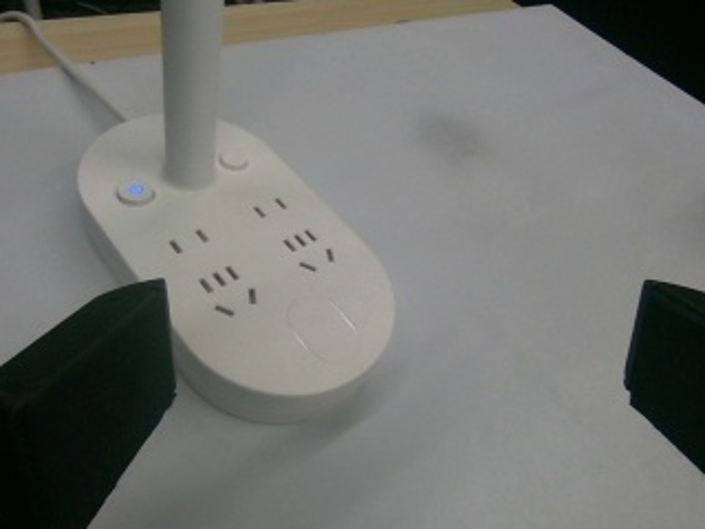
What depth would a depth sensor at the camera report for point (364, 104) in cm? Just the number.
37.1
distance from camera to point (443, 417) in cm? Just the number.
22.5
From where this photo was taken, how far away is point (190, 373) in cm? Just the number.
19.1
Give the depth of point (543, 173) relative to the camera. (Unit: cm) Just the number.
37.6
How far is point (501, 430) away from point (443, 417) in cm? Just the number.
2.9
